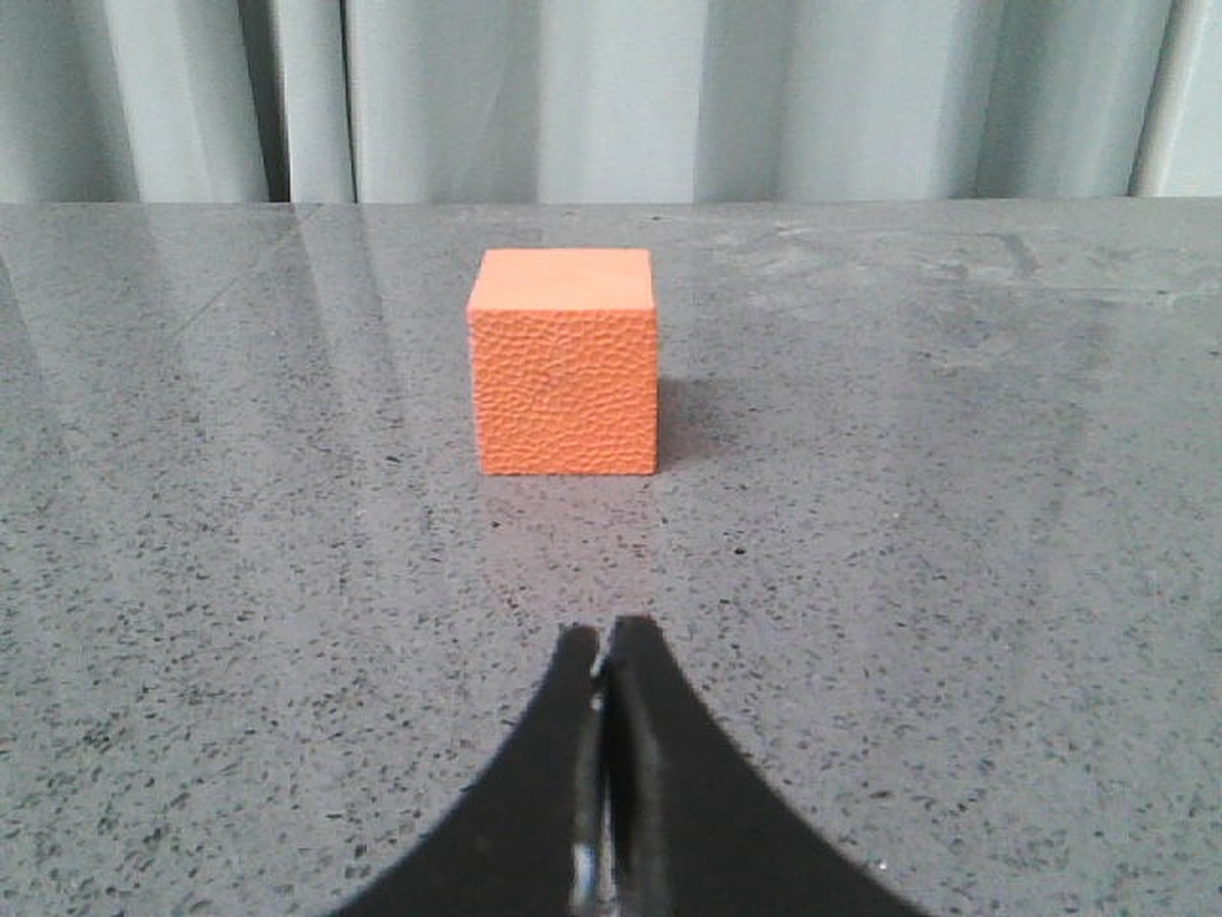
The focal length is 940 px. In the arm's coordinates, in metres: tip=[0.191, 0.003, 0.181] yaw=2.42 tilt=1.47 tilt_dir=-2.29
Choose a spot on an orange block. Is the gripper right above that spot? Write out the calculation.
Orange block: pixel (564, 360)
Where the gripper would land: below the image
Error right in the image ≈ -0.019 m
Error up in the image ≈ 0.185 m
Image right, in the arm's axes = (cos(yaw), sin(yaw)) = (cos(2.42), sin(2.42)) = (-0.751, 0.661)
Image up, in the arm's axes = (-sin(yaw), cos(yaw)) = (-0.661, -0.751)
Move = error right × image right + error up × image up = -0.019 × (-0.751, 0.661) + 0.185 × (-0.661, -0.751) = (-0.108, -0.151) m
New position = tip + move = (0.191, 0.003) + (-0.108, -0.151) = (0.083, -0.148) m
Length of the move = √((-0.108)² + (-0.151)²) = 0.186 m
Lined up (within 0.02 m)? 0.186 ≥ 0.02, so no
